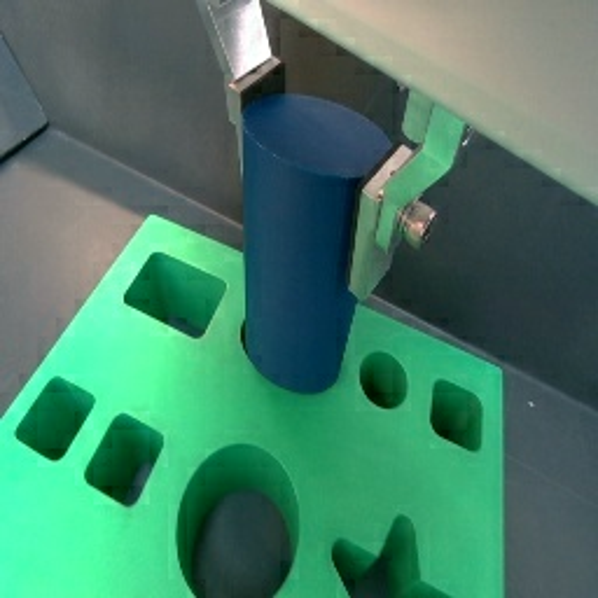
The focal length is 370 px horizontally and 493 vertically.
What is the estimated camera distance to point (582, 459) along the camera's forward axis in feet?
0.774

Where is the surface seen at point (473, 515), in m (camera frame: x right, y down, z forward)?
(0.082, 0.074, 0.165)

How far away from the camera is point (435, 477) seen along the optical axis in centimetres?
17.2

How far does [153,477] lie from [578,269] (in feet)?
0.848

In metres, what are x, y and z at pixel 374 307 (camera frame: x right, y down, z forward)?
(0.064, 0.005, 0.282)

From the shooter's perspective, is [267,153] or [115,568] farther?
[115,568]

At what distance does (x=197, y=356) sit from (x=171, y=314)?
80mm

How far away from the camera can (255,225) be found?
0.141m

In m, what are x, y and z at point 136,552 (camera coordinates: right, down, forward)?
(-0.063, 0.077, 0.147)

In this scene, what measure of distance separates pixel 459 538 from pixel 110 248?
0.919ft

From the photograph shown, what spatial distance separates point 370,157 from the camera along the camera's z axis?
129mm

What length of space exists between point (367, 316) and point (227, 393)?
88mm

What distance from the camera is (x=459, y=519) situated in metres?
0.163

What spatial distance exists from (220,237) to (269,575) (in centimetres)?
19.8

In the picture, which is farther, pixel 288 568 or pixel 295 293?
pixel 288 568

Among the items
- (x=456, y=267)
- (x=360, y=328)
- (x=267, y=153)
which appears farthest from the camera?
(x=456, y=267)

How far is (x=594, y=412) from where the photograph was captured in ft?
0.831

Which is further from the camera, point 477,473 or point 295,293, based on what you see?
point 477,473

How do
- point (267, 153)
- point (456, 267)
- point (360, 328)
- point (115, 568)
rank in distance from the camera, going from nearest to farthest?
point (267, 153) → point (115, 568) → point (360, 328) → point (456, 267)

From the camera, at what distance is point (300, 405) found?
0.606ft

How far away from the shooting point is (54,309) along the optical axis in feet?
0.854

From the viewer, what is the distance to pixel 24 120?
1.151 feet

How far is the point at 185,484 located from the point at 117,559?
1.28 inches
